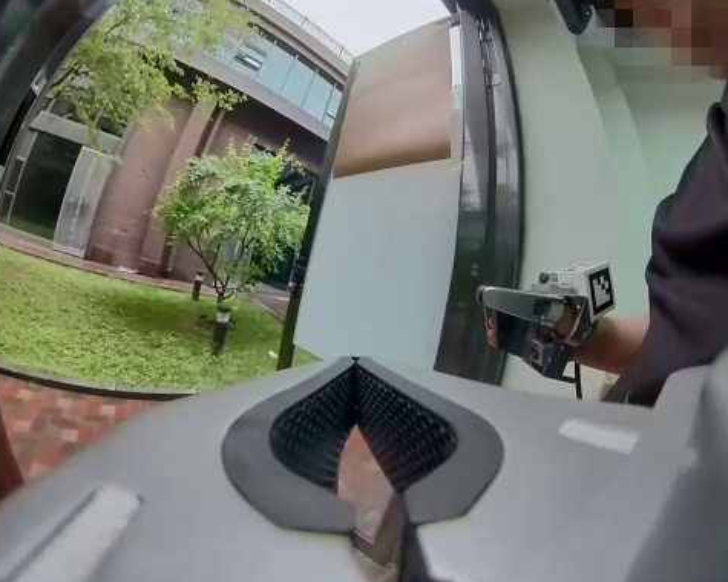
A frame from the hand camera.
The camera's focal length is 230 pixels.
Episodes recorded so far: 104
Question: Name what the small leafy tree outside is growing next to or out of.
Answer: A grassy lawn

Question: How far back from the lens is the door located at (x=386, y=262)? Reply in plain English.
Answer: About 31.8 in from the camera.

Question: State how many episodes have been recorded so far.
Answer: 104 episodes

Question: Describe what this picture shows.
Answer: A gripper with black textured fingers is in the foreground, with a person wearing a device on their wrist at the right and a grassy courtyard with trees and a brick building outside.

